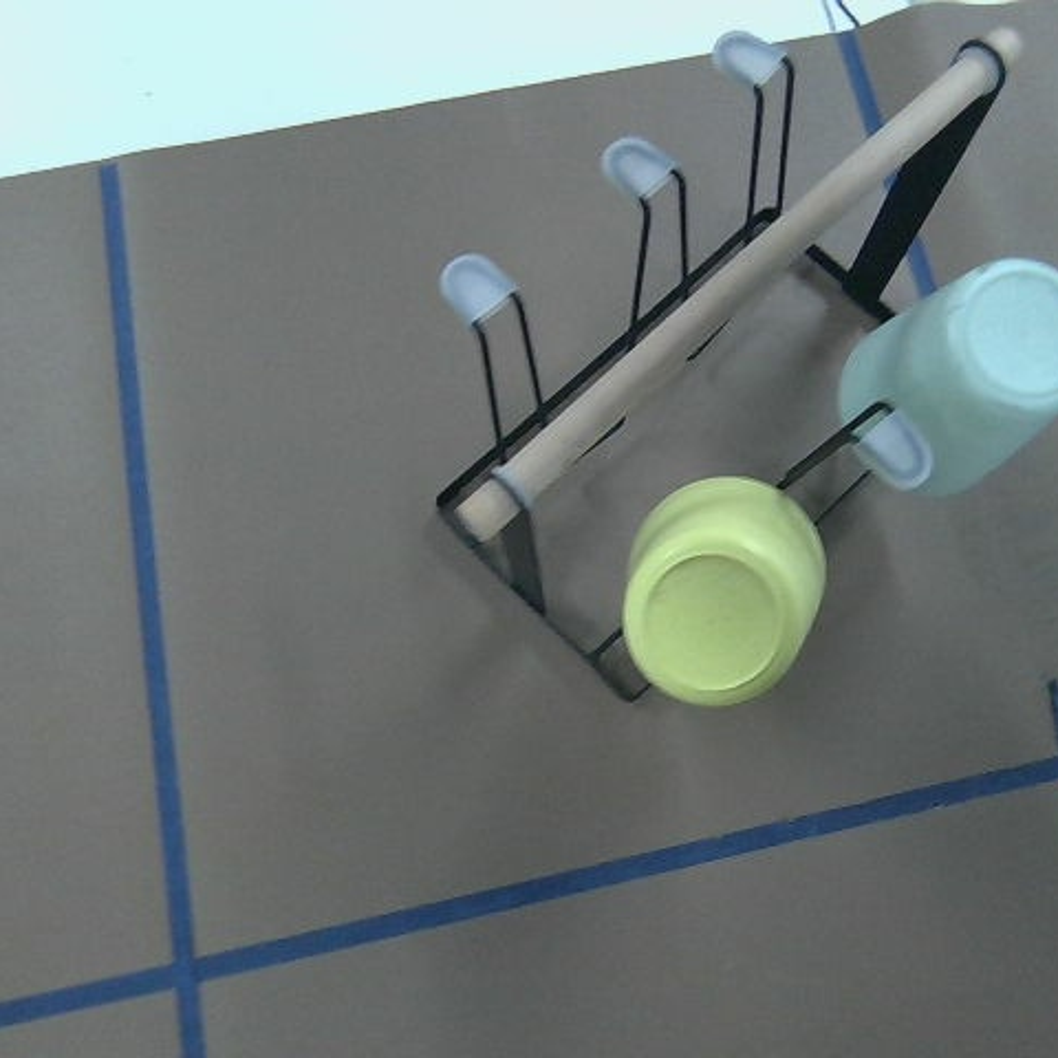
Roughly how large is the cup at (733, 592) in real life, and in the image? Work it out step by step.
True size: about 6.6 cm
Endpoints: (629, 578), (819, 605)
Size in pixels = sqrt((819 - 629)^2 + (605 - 578)^2) = 192 px
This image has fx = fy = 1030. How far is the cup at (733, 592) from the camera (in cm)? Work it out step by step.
Distance from the camera = focal length * true size / size in pixels = 1030 * 6.6 / 192 = 35.4 cm
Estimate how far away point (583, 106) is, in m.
0.554
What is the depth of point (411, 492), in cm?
49.5
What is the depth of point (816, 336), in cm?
52.2
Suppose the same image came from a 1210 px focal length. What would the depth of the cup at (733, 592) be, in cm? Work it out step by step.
Distance from the camera = focal length * true size / size in pixels = 1210 * 6.6 / 192 = 41.6 cm
